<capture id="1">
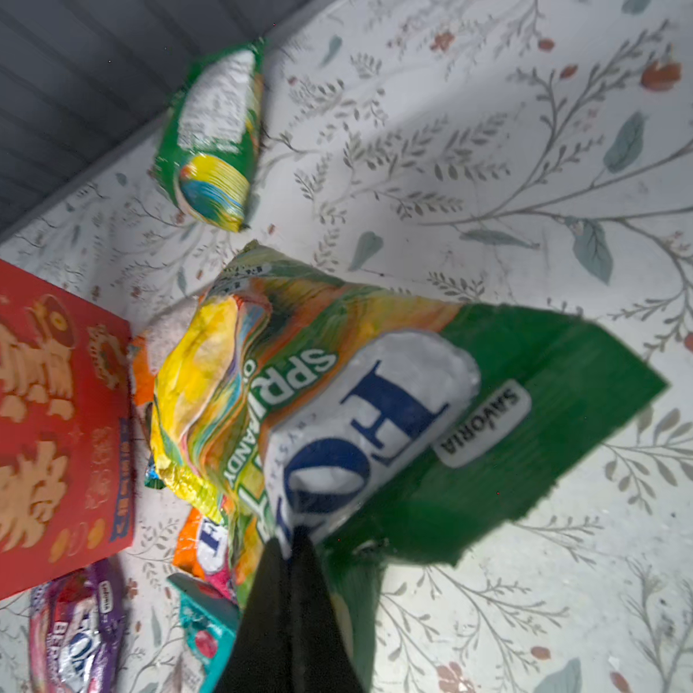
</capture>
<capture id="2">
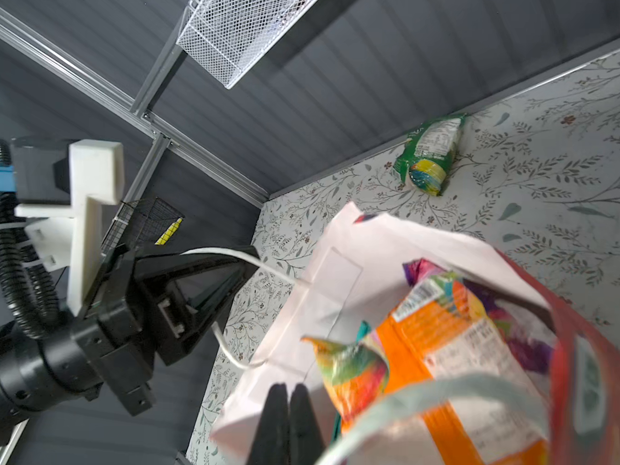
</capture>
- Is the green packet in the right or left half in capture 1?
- left
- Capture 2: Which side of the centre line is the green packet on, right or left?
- right
